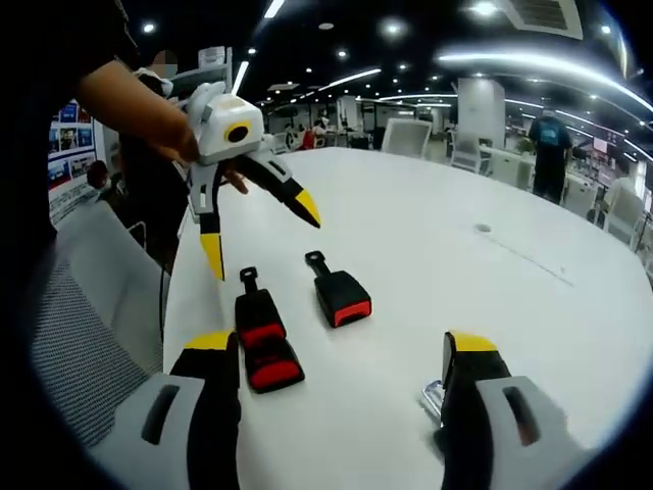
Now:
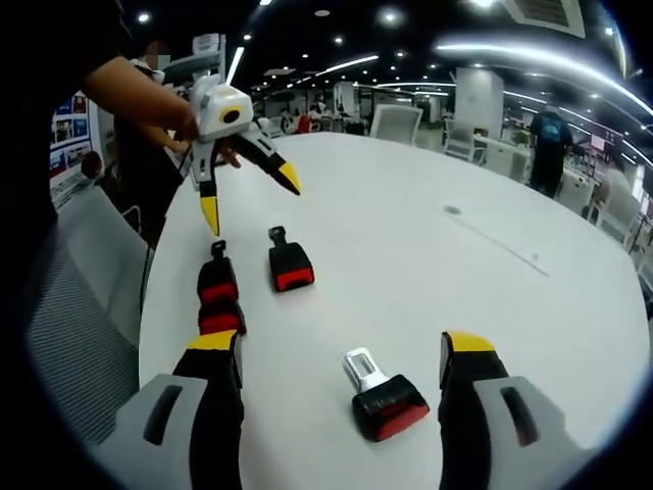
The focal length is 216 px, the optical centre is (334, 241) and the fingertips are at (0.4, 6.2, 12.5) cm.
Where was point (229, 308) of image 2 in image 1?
[280, 350]
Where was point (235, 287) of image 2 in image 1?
[281, 325]
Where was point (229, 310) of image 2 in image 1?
[280, 352]
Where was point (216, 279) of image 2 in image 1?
[258, 317]
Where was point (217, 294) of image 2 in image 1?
[263, 334]
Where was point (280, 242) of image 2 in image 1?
[321, 270]
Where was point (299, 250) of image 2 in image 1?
[350, 280]
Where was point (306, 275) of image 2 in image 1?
[364, 308]
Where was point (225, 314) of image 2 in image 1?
[278, 358]
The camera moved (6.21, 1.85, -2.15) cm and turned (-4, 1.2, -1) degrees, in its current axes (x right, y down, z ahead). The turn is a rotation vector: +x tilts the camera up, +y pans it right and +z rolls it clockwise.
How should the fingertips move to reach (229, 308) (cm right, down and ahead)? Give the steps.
In image 1: (280, 350)
Lens distortion: too large to triangulate
Depth by eye ≈ 21.0 cm
Right of the camera ≈ -11.6 cm
Down from the camera ≈ 7.5 cm
Offset = (right, down, depth) − fingertips = (-11.6, 7.5, 21.0) − (0.4, 6.2, 12.5) = (-12.0, 1.3, 8.5) cm
Would the fingertips close on that exact spot? no
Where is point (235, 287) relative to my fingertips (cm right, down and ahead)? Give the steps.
In image 1: (281, 325)
Lens distortion: too large to triangulate
Depth by eye ≈ 24.9 cm
Right of the camera ≈ -12.5 cm
Down from the camera ≈ 5.9 cm
Offset = (right, down, depth) − fingertips = (-12.5, 5.9, 24.9) − (0.4, 6.2, 12.5) = (-12.9, -0.3, 12.4) cm
Would the fingertips close on that exact spot? no
